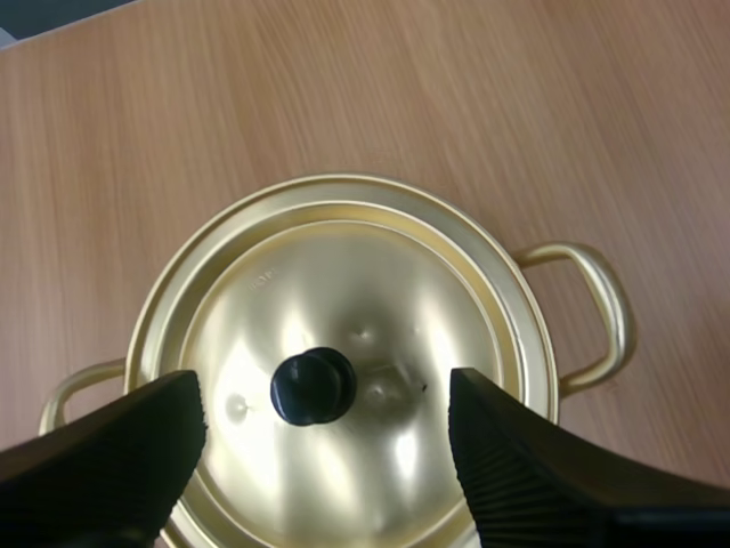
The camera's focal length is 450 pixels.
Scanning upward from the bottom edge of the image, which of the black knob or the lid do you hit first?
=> the black knob
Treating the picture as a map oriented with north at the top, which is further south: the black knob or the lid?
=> the black knob
